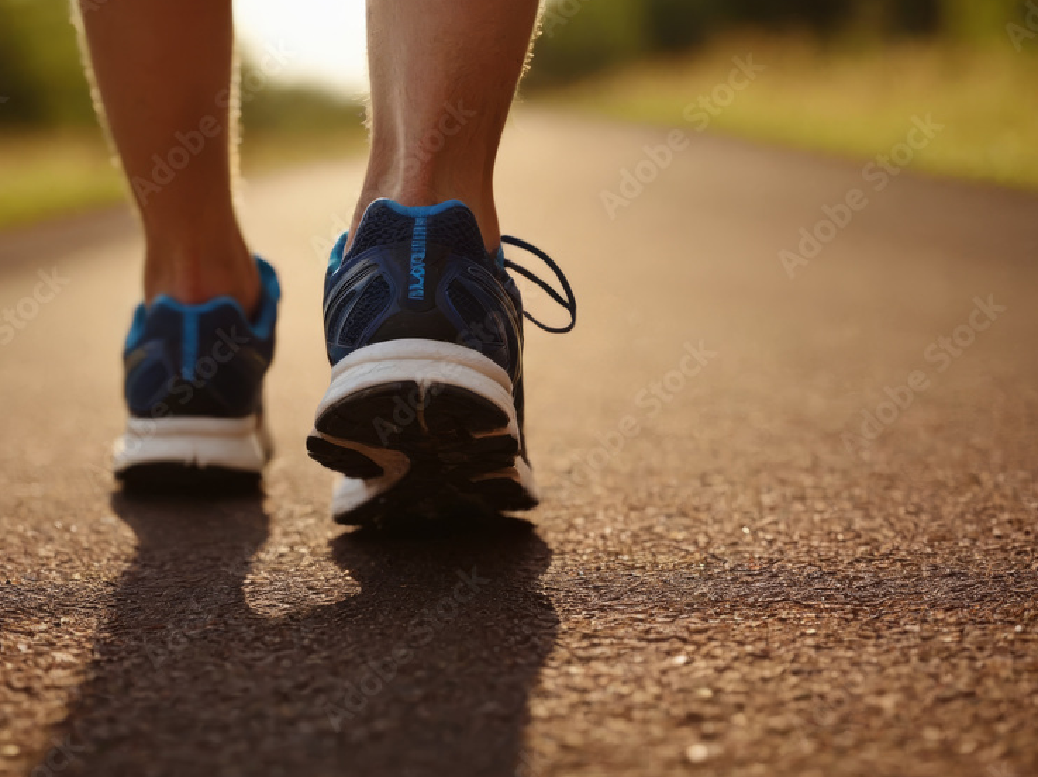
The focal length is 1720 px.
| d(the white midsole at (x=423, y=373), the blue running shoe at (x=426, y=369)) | 0.1 in. |
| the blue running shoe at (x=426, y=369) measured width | 4.1 in. |
